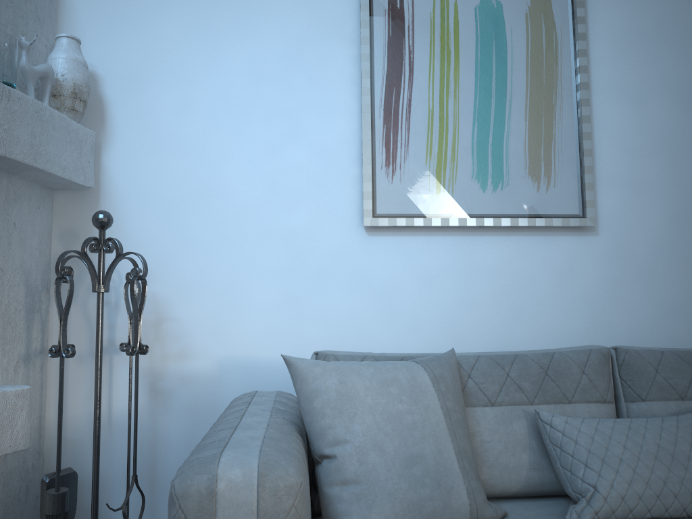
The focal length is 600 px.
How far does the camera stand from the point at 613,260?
8.24ft

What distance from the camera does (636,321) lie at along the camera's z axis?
8.18 feet

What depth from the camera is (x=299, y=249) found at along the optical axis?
2412mm

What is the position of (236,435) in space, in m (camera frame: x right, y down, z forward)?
(-0.24, 0.38, 1.30)

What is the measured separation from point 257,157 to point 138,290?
71 centimetres

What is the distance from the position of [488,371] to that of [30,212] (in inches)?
66.4

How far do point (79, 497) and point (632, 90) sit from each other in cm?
279

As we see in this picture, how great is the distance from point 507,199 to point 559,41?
73 cm

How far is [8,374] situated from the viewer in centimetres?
203

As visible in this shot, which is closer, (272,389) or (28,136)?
(28,136)

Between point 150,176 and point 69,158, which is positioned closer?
point 69,158

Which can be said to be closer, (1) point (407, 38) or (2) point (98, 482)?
(2) point (98, 482)

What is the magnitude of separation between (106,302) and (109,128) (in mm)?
696

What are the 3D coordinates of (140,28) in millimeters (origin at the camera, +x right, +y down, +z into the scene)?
(-840, -942, 2446)

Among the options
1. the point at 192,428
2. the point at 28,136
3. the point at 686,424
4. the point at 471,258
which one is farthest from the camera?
the point at 471,258

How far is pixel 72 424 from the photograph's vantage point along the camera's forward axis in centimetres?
228

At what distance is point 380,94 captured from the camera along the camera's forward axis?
2.47 meters

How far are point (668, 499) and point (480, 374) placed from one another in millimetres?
558

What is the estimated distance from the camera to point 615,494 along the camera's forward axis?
149 centimetres

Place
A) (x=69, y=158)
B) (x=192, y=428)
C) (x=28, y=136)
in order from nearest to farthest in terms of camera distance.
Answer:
(x=28, y=136) → (x=69, y=158) → (x=192, y=428)

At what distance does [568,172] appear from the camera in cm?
250

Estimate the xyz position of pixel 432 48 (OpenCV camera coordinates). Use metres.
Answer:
(0.36, -0.88, 2.50)

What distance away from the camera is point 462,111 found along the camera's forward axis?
248cm
